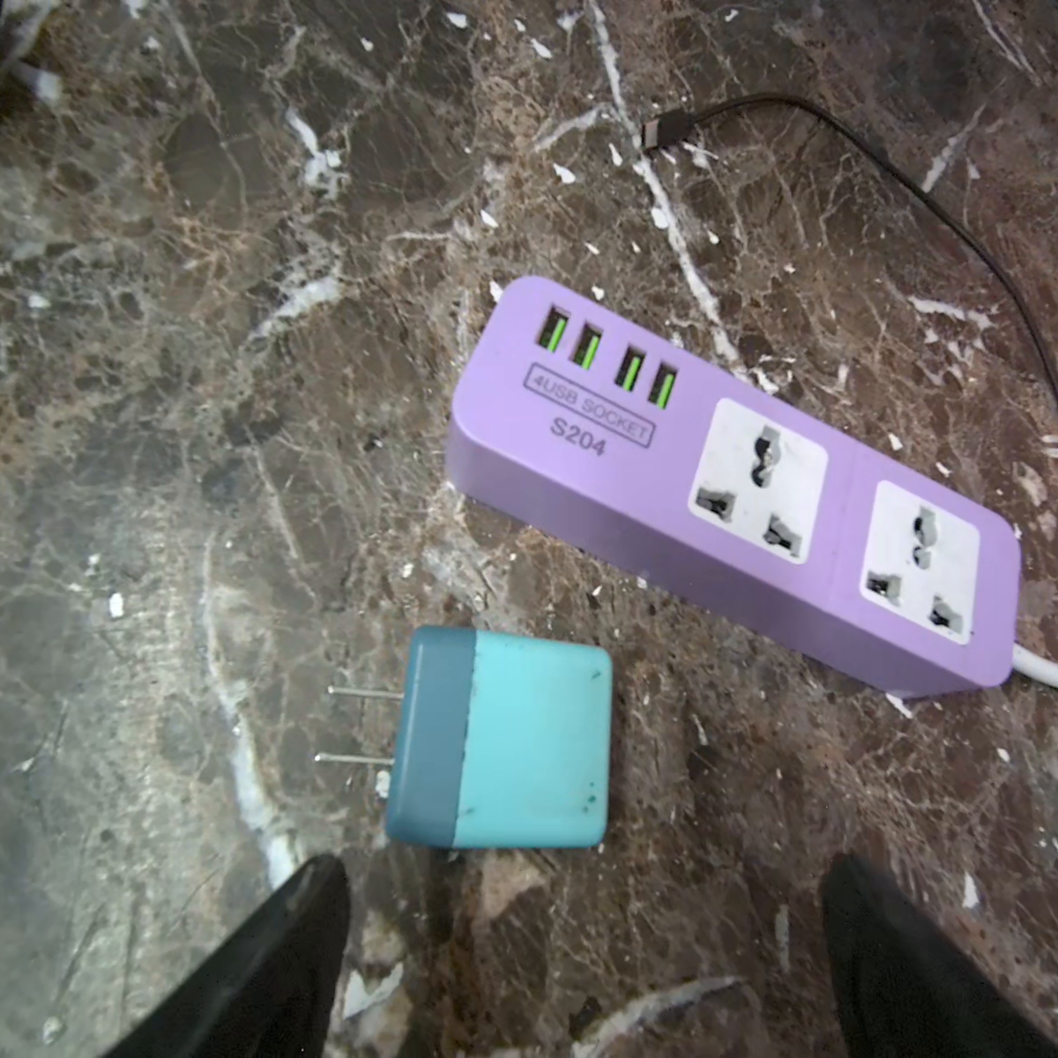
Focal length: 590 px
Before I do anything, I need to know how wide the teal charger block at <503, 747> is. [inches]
1.8
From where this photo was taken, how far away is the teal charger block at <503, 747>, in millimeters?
124
